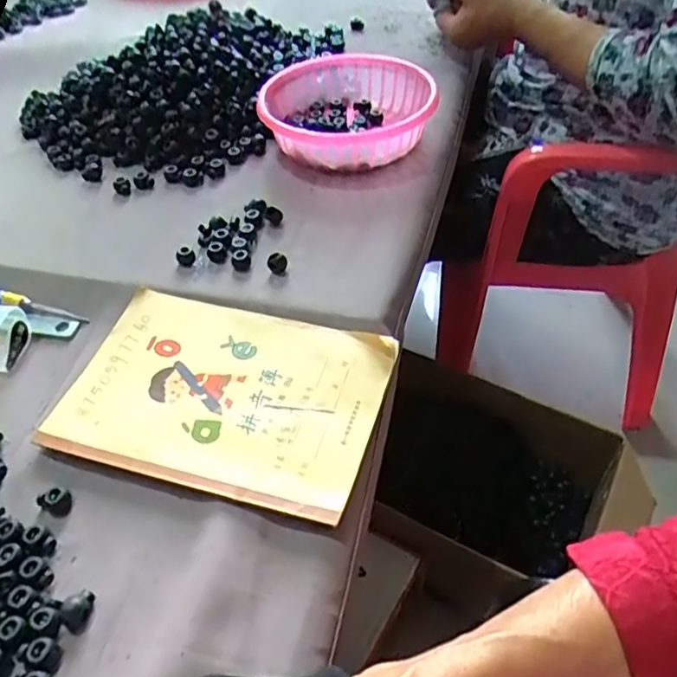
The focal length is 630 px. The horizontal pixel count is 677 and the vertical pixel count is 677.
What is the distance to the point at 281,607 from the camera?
342mm

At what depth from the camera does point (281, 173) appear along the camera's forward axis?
607 mm

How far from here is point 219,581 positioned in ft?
1.139

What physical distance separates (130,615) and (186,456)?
0.096 metres

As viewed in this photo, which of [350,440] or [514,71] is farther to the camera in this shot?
[514,71]

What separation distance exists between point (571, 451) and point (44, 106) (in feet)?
2.548

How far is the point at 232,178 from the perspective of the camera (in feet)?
2.002

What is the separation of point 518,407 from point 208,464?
0.568 meters

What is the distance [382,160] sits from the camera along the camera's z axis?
593 millimetres

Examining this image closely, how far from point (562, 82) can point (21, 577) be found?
0.713 metres

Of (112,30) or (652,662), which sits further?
(112,30)

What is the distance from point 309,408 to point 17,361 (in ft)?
0.769

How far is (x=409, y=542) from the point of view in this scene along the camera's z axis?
2.441ft

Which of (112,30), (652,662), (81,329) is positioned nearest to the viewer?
(652,662)

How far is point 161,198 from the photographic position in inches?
23.31

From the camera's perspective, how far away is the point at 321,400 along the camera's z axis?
16.63 inches

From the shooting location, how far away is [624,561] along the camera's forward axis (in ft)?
1.005

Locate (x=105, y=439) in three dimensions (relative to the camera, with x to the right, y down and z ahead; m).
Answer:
(-0.151, 0.065, 0.408)

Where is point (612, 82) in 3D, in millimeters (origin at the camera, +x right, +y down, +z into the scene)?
(260, -243, 600)

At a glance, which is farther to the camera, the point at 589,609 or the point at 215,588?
the point at 215,588

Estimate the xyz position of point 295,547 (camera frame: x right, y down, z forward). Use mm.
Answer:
(-25, 120, 363)

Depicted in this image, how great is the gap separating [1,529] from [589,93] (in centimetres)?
65.2

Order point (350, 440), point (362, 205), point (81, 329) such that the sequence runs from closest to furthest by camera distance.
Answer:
point (350, 440) < point (81, 329) < point (362, 205)
